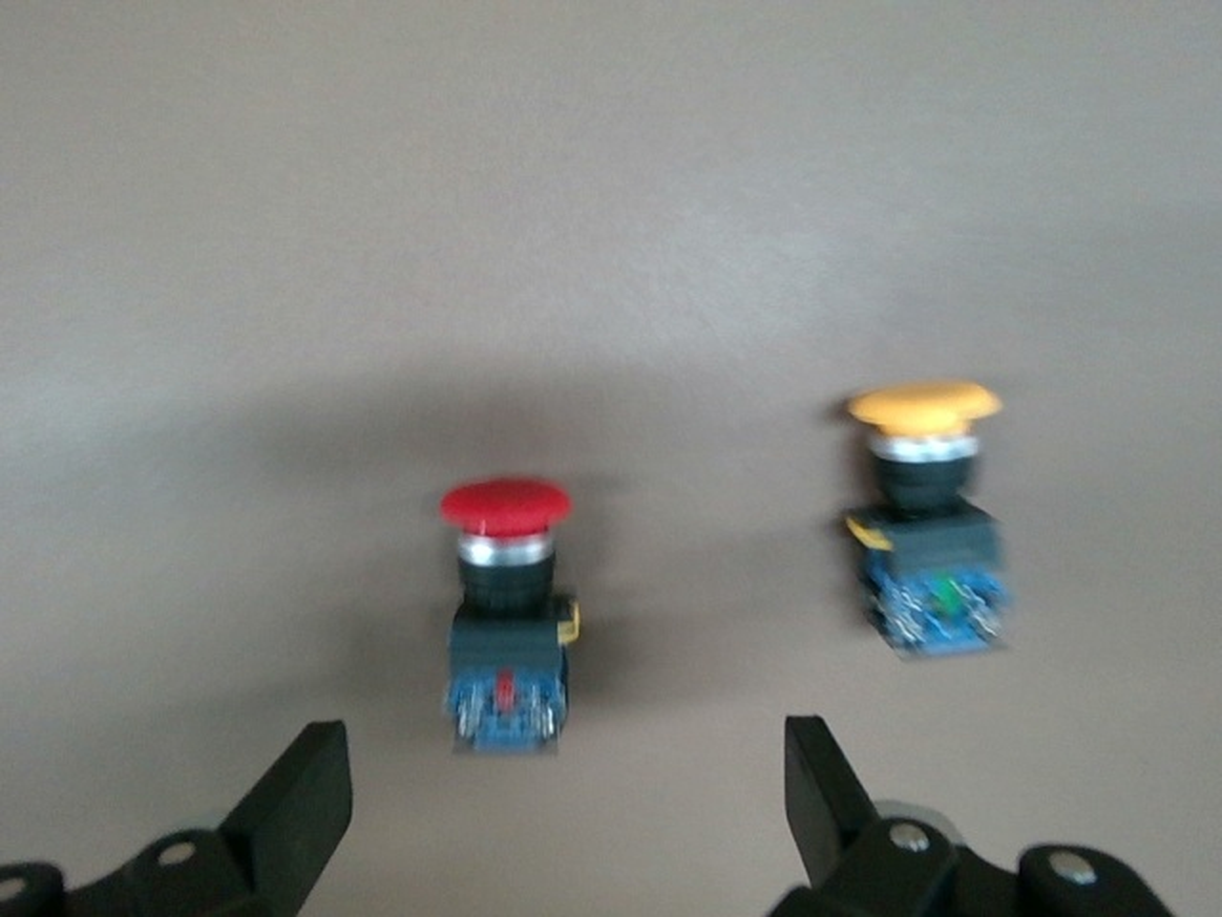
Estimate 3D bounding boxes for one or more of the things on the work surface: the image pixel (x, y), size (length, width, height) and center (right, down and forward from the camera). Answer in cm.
red push button switch: [497, 507]; [3.8, 1.3, 2.4]; [-3.1, 1.5, 22.2] cm

